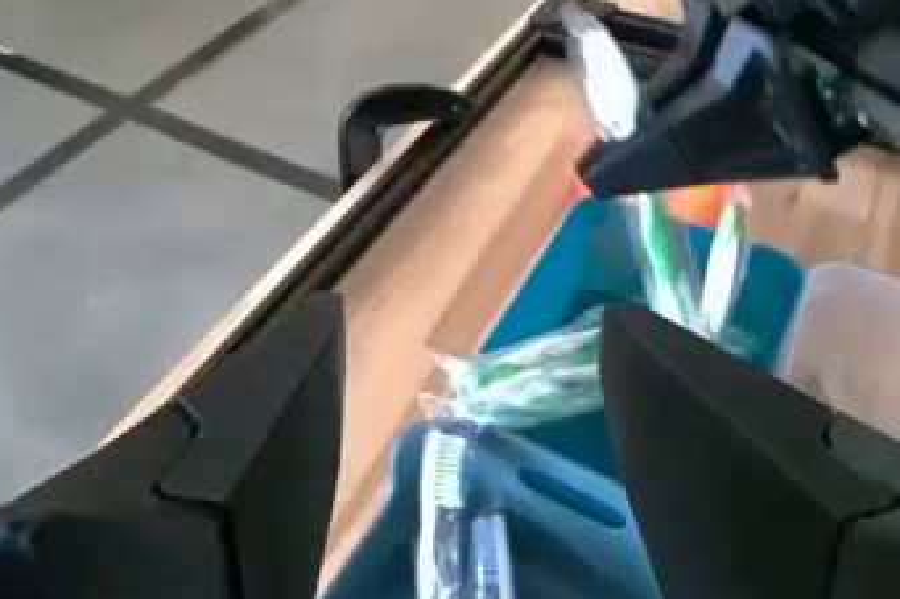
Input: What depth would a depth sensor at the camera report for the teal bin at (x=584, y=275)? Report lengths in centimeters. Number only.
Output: 51.1
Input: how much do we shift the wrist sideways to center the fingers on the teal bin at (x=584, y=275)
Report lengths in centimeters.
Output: right by 10.0
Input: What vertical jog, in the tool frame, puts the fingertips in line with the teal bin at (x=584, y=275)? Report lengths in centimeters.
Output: down by 16.1
